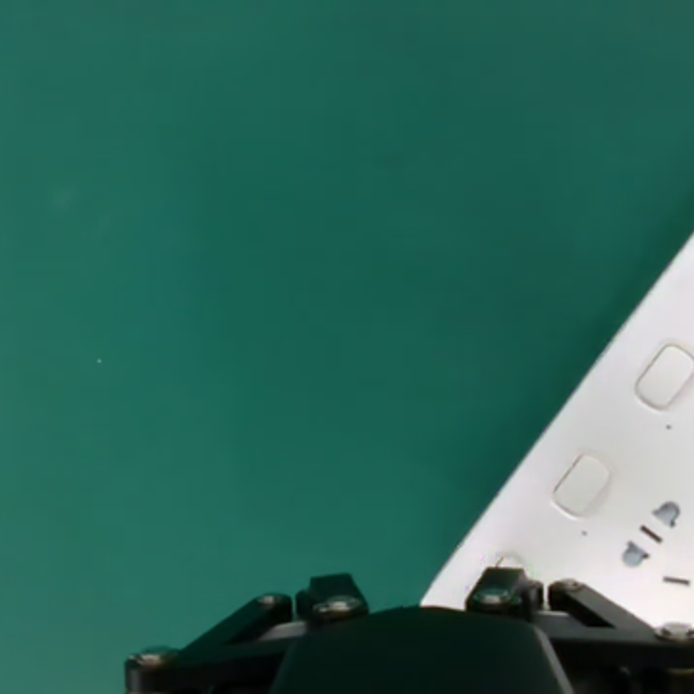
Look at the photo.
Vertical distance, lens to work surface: 295 millimetres.
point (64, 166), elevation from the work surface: 0 millimetres.
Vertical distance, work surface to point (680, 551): 27 millimetres.
